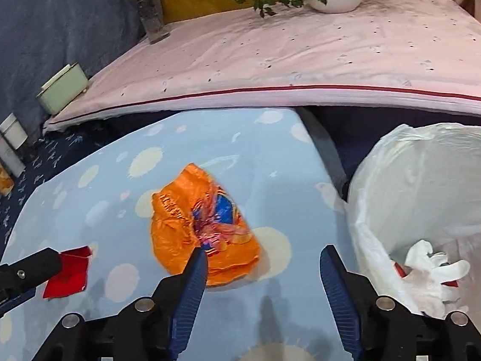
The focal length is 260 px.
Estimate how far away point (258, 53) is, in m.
0.446
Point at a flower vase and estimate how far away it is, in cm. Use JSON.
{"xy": [147, 1], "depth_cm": 80.8}
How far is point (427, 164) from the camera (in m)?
0.258
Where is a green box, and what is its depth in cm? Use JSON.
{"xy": [63, 88], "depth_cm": 66.1}
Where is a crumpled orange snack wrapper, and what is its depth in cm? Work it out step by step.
Location: (201, 226)
Edges: (162, 267), (235, 204)
Apparent size = √((235 - 162)² + (267 - 204)²) = 96 px
True size ≈ 9.0 cm
Distance = focal length × true size / apparent size = 260 × 9.0 / 96 = 24.4 cm
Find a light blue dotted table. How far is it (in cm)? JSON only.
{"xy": [254, 167], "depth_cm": 29.0}
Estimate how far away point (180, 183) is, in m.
0.277
